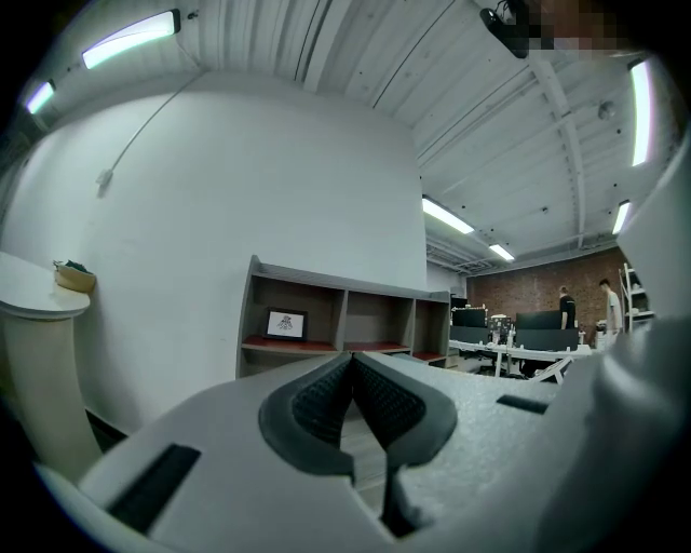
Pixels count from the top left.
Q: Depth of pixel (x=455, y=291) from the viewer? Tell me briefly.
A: The estimated depth of pixel (x=455, y=291) from the camera is 479.1 cm.
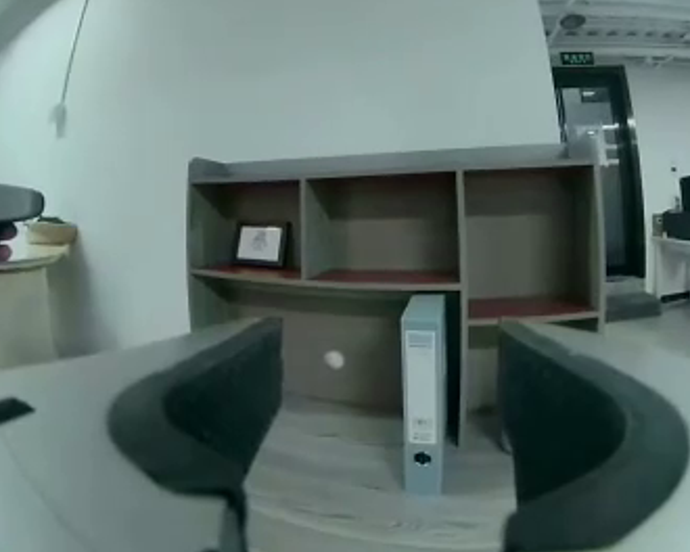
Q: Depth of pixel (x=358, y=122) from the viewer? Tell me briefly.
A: The estimated depth of pixel (x=358, y=122) from the camera is 67.5 cm.
